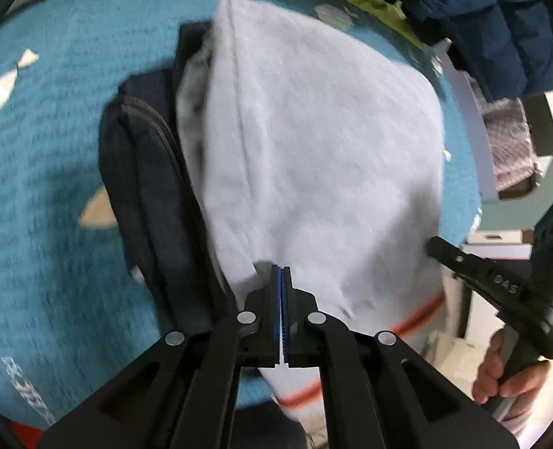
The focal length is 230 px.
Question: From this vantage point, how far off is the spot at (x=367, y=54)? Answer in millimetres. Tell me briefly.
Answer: From the lens, the spot at (x=367, y=54) is about 132 millimetres away.

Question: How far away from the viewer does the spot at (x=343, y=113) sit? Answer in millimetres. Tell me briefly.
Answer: The range from the camera to the spot at (x=343, y=113) is 128 millimetres.

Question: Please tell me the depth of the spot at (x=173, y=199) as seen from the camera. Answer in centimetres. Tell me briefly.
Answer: The distance from the camera to the spot at (x=173, y=199) is 11.2 centimetres.

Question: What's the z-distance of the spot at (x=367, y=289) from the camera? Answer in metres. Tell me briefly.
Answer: The camera is separated from the spot at (x=367, y=289) by 0.166 metres.

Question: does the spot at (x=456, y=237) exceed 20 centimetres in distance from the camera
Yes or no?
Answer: yes

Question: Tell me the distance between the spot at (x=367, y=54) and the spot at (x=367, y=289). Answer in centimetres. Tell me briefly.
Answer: The distance of the spot at (x=367, y=54) from the spot at (x=367, y=289) is about 18.7 centimetres.

